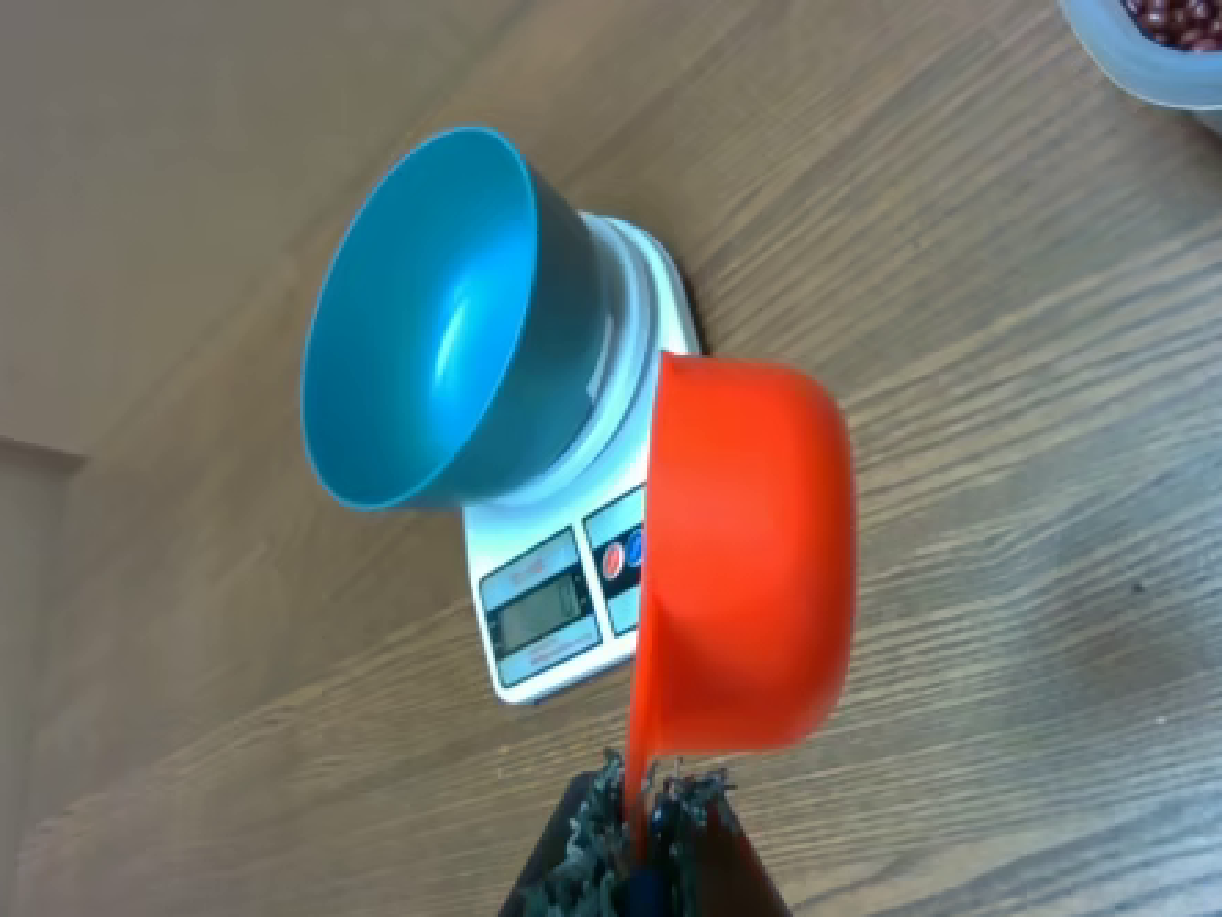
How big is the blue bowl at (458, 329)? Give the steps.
True size ≈ 16.2 cm
Opposite edges: (454, 130), (454, 505)
Apparent size = 505 − 130 = 375 px
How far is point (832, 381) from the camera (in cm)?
35.4
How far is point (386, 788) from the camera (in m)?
0.483
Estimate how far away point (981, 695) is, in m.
0.289
